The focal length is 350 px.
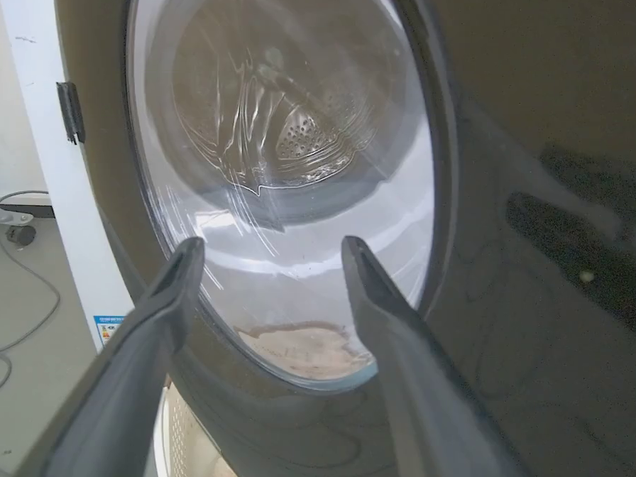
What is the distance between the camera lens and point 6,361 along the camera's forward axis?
0.59 metres

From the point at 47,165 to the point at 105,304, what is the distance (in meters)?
0.24

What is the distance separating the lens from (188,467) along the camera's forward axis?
44.1cm

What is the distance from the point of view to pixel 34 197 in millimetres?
914

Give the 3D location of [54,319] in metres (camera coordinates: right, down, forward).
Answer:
(-0.560, 0.175, 0.683)

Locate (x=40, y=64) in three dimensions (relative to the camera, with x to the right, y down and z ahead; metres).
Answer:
(-0.289, -0.182, 0.320)

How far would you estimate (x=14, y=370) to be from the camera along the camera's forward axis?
1.898 ft

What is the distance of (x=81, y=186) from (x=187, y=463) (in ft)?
1.26

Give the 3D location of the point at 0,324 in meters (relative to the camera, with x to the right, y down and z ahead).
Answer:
(-0.660, 0.183, 0.649)

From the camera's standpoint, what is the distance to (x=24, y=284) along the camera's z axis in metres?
0.75

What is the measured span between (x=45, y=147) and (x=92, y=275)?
0.653ft

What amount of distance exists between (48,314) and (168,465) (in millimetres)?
538

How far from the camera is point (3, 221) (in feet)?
2.77

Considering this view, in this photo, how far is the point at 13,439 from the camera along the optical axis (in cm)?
48.7

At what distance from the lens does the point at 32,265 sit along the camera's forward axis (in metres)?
0.81

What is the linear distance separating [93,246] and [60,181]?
0.336 feet

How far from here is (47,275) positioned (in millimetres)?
784
